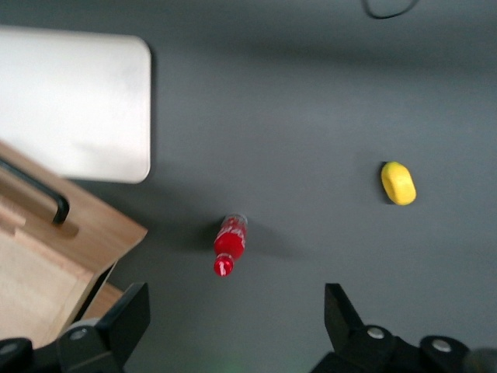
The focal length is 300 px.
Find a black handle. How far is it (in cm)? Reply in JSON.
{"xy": [63, 205], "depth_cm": 34.1}
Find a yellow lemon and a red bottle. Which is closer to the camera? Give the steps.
Yellow lemon: at (397, 182), depth ≈ 54.9 cm
Red bottle: at (230, 240), depth ≈ 49.3 cm
Comparison: 49.3 < 54.9
Answer: red bottle
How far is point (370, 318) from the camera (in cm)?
66.3
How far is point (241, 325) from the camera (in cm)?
67.6
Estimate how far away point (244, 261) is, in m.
0.64
